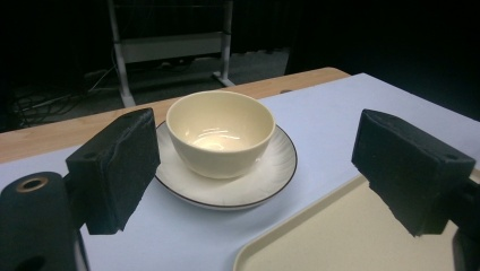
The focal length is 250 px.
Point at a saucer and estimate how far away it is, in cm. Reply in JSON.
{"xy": [237, 193], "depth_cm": 27.3}
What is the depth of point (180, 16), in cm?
176.4
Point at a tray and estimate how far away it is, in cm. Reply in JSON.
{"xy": [345, 234], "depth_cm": 25.2}
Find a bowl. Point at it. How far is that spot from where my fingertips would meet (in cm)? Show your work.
Where the fingertips would meet: at (250, 124), depth ~ 10.8 cm
Bowl: at (221, 123), depth ~ 33.7 cm
Ahead = object depth - fingertip depth = 33.7 - 10.8 = 22.9 cm
Right of the fingertips ~ -3.0 cm
Down from the fingertips ~ -1.2 cm
Distance = sqrt(ahead**2 + right**2 + down**2) = sqrt(22.9**2 + (-3.0)**2 + (-1.2)**2) = 23.1 cm
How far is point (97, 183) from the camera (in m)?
0.065
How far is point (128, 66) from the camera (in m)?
1.923
